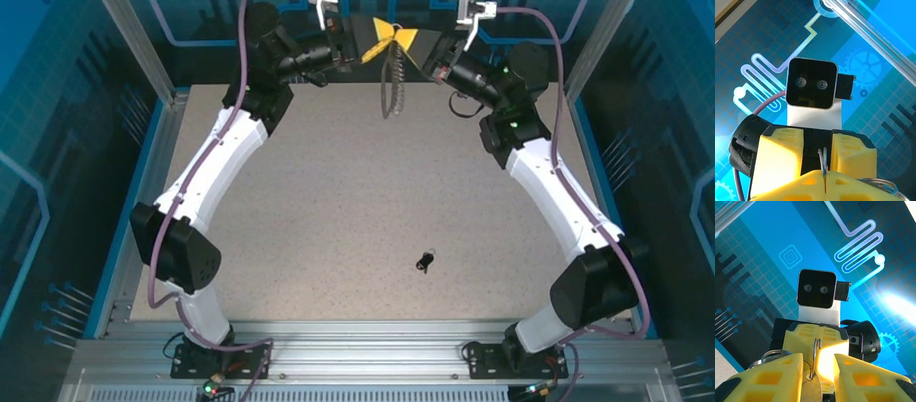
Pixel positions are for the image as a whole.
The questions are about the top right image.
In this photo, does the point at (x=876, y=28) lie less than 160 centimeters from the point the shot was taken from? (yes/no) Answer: Yes.
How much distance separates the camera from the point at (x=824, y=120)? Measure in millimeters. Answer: 201 millimeters.
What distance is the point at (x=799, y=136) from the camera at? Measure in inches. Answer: 5.5 inches.
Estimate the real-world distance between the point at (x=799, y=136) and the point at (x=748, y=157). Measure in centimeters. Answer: 13.5 centimeters.
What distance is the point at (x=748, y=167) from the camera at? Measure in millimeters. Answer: 256 millimeters.
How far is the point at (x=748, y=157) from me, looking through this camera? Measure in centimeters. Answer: 24.9 centimeters.
